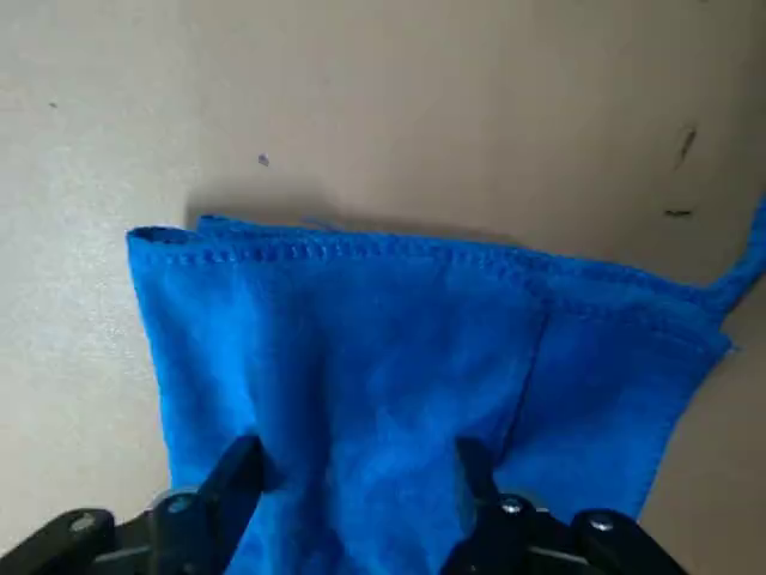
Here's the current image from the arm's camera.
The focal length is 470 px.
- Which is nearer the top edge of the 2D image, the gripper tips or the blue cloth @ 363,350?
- the blue cloth @ 363,350
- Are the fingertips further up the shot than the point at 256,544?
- yes
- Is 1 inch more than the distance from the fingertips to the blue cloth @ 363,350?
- no
